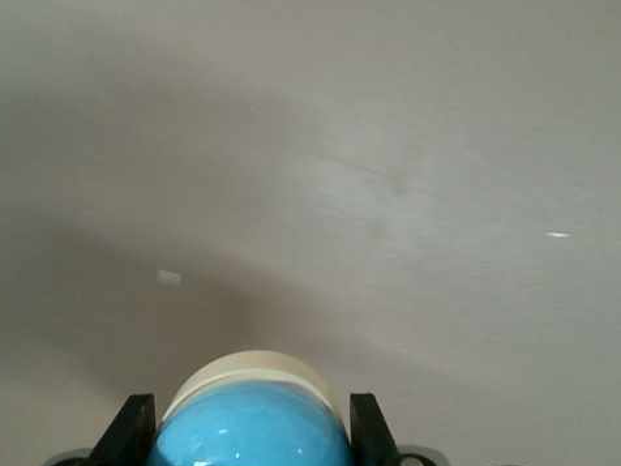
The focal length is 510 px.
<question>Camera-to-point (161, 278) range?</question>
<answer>7.9in</answer>
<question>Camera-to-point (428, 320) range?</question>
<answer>8.6in</answer>
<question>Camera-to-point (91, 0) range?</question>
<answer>7.2in</answer>
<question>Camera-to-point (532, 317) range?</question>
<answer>8.9in</answer>
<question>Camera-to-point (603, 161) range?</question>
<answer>8.6in</answer>
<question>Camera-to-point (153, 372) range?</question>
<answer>8.2in</answer>
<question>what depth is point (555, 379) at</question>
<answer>9.1in</answer>
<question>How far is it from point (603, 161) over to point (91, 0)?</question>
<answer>8.5in</answer>
